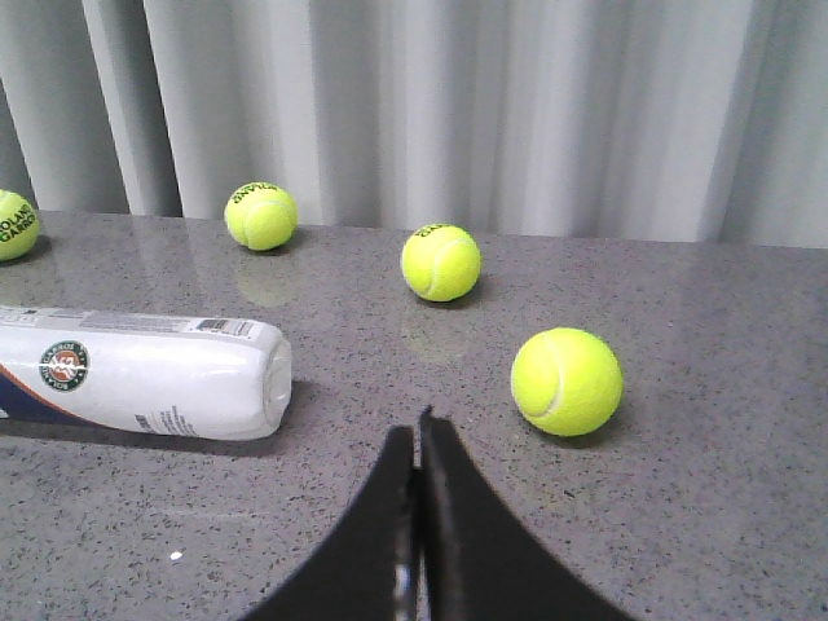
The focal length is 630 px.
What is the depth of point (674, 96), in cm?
60.2
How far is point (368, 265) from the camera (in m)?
0.615
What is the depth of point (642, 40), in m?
0.594
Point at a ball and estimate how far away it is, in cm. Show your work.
Position in the image: (567, 381)
Edges: (511, 381), (622, 381)
Size in pixels = 622 − 511 = 111 px
True size ≈ 6.5 cm
Depth = focal length × true size / size in pixels = 630 × 6.5 / 111 = 36.9 cm
